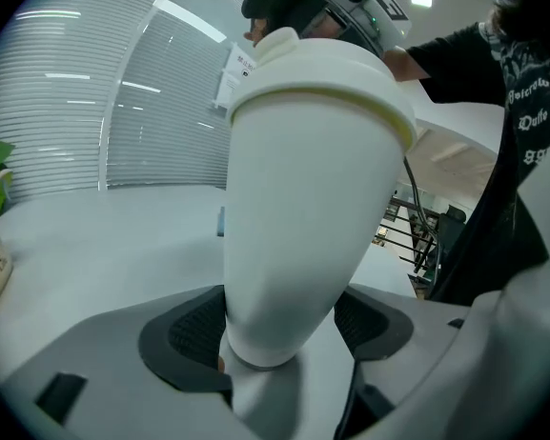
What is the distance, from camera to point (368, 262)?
0.31 metres

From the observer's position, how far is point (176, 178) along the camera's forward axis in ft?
2.33

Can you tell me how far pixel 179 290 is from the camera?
0.15 meters

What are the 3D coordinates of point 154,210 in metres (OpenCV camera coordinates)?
(-0.341, -0.024, 0.344)

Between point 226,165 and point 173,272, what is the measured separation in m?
0.94

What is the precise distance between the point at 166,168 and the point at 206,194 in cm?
30.8

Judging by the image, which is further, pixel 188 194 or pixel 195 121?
pixel 195 121

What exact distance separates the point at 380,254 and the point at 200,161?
99.8 centimetres

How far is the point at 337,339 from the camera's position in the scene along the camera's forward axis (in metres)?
0.13

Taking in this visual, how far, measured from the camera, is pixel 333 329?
0.460 ft

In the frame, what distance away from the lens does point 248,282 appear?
54 millimetres

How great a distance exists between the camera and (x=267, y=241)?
0.146 ft

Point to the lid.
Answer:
(314, 69)

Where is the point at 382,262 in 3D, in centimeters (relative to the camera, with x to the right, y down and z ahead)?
(28.3, 11.4, 31.7)

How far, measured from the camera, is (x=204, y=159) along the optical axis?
810 millimetres

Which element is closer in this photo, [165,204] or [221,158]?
[165,204]

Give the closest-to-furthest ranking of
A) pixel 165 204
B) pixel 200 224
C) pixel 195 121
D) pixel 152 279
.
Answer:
pixel 152 279
pixel 200 224
pixel 165 204
pixel 195 121

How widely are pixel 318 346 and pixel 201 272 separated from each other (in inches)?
6.94
